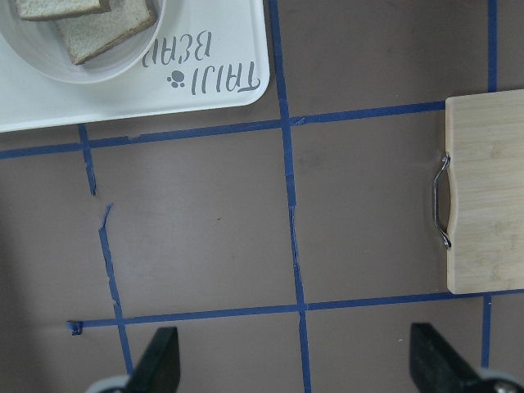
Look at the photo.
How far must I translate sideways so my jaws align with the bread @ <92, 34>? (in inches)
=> Left by 8in
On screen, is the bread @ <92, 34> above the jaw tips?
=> Yes
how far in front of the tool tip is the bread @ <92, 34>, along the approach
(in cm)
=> ~28cm
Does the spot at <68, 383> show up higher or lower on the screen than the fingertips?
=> Lower
